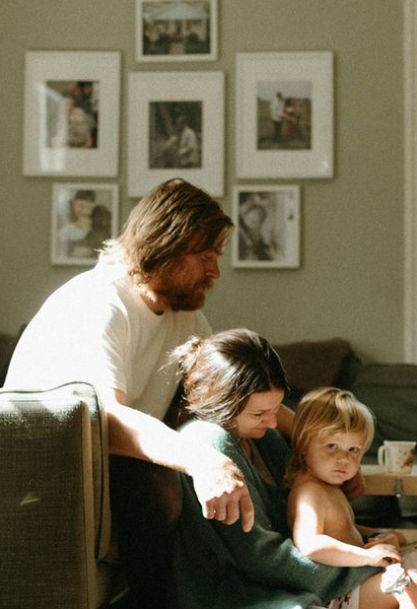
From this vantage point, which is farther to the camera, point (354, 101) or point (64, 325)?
point (354, 101)

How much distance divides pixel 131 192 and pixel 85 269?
1.13 feet

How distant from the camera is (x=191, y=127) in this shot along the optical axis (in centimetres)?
439

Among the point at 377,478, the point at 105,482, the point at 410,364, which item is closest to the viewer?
the point at 105,482

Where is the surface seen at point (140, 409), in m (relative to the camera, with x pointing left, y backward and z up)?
(0.16, -2.68, -0.25)

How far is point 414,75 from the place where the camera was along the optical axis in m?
4.32

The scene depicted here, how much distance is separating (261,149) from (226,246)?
0.40 metres

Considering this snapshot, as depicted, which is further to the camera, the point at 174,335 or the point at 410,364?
the point at 410,364

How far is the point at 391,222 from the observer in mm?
4317

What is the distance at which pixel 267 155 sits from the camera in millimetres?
4354

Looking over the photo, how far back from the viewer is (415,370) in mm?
3959

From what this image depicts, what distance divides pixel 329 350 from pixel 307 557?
1767 mm

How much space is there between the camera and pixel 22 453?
7.50ft

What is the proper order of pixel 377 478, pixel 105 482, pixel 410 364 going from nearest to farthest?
1. pixel 105 482
2. pixel 377 478
3. pixel 410 364

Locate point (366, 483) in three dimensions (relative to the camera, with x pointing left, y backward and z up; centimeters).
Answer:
(-40, -288, -45)

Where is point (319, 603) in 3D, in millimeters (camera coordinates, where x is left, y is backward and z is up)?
(-234, -2384, -629)

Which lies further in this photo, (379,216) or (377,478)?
(379,216)

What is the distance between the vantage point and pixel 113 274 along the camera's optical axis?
270 cm

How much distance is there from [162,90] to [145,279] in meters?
1.90

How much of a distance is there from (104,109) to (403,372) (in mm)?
1537

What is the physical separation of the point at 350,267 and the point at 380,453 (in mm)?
1520

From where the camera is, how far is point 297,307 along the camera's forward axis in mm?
4341

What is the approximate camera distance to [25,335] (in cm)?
272
